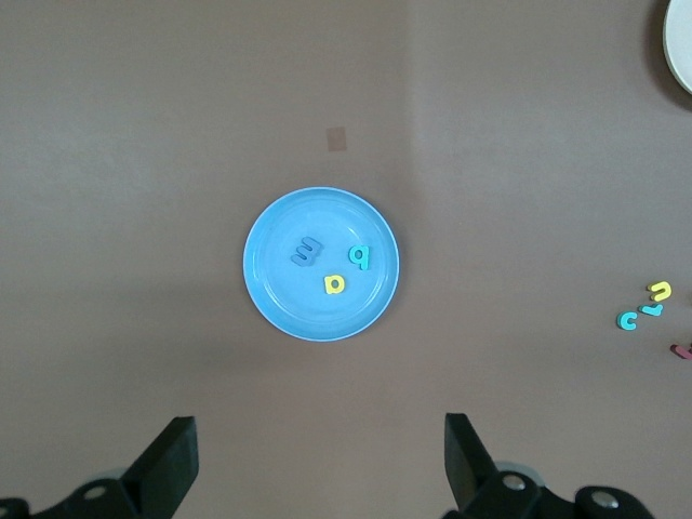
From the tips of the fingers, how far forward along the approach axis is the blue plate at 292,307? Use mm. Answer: 389 millimeters
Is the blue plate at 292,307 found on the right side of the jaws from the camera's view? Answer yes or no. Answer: No
